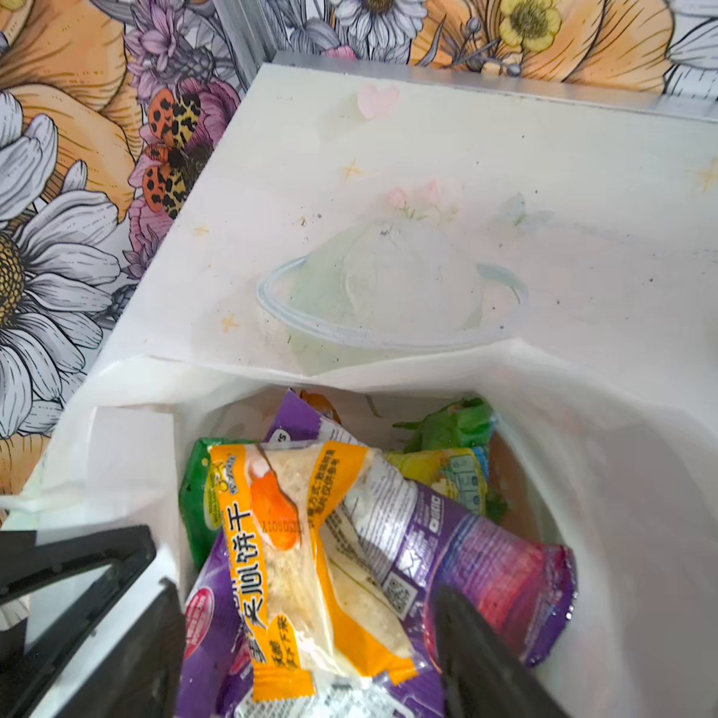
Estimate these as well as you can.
Q: Which side of the photo, bottom or top, should a crop start from so that the green packet @ (201, 512) disappears before the red-yellow packet @ (321, 621)? Answer in JSON.
A: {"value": "top"}
Q: Does moving the red-yellow packet @ (321, 621) rightward, as the camera sees it, eat into the gap between it and the green packet @ (201, 512)? Answer in JSON.
A: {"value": "no"}
Q: From the viewpoint of someone standing in front of the camera but facing toward the lens, on which side, right or left, does the green packet @ (201, 512) sit relative to the red-yellow packet @ (321, 621)? Answer in JSON.
A: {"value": "right"}
